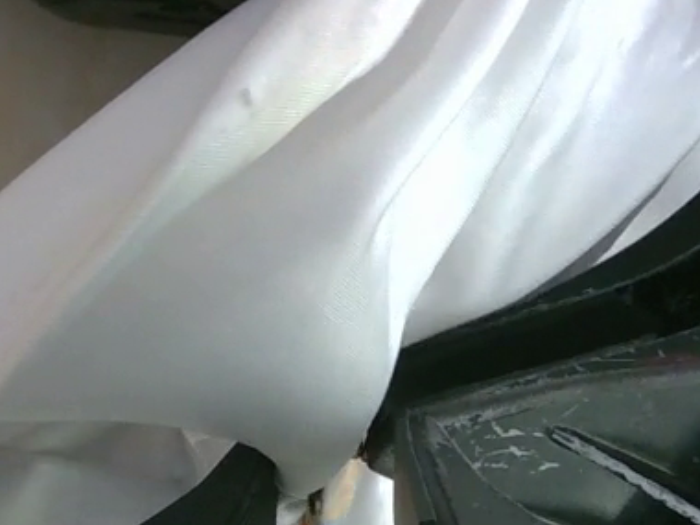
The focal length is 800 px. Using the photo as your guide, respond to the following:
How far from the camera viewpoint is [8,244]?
9.7 cm

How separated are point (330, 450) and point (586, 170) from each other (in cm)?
7.8

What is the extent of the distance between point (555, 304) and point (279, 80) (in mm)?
85

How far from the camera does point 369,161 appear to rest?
0.354ft

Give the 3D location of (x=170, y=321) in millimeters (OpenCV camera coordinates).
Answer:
(-24, 8, 104)

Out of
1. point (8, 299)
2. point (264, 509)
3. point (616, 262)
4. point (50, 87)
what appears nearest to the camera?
point (8, 299)

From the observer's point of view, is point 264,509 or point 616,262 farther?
point 616,262

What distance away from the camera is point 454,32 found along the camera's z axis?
0.11 m

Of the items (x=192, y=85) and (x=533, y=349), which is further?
(x=533, y=349)

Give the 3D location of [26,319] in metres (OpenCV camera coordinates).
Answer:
(-0.038, 0.007, 0.092)

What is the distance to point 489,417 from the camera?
0.14 m

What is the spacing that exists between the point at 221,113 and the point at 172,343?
3.1 cm

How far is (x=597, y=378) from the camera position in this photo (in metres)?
0.14

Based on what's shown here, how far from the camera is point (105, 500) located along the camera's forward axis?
5.30 inches

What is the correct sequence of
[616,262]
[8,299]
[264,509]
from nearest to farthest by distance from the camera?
[8,299] → [264,509] → [616,262]

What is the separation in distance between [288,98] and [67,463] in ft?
0.23

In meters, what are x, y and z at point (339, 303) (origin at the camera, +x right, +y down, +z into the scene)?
(-0.001, 0.006, 0.114)

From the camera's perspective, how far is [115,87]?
0.15m

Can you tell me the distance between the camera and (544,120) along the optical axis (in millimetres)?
148

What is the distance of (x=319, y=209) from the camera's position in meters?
0.11

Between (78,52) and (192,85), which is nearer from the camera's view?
(192,85)

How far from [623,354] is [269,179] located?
82mm

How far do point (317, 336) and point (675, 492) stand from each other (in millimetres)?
92
